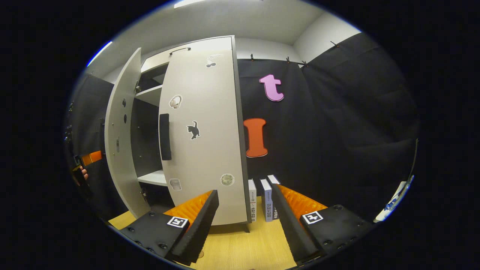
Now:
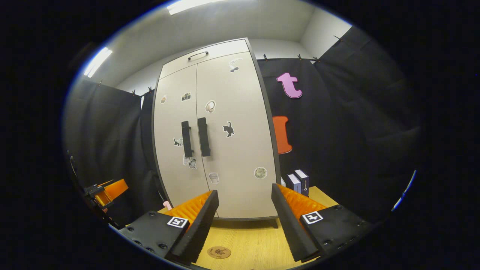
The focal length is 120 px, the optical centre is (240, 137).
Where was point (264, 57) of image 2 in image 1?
[250, 57]
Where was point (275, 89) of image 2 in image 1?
[255, 91]
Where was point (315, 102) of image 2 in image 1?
[296, 107]
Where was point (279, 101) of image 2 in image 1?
[258, 103]
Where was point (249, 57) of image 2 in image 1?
[230, 54]
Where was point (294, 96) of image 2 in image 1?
[274, 99]
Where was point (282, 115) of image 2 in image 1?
[260, 118]
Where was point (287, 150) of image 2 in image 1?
[261, 153]
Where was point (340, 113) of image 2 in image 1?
[321, 119]
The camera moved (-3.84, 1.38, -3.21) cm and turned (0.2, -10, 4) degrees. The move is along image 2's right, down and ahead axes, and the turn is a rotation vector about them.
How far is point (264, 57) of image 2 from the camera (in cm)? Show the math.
Same point in image 1: (250, 57)
Lens distortion: too large to triangulate
Depth ~ 89.9 cm
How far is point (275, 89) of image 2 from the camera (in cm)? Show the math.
Same point in image 1: (255, 91)
Lens distortion: too large to triangulate
Depth ~ 83.2 cm
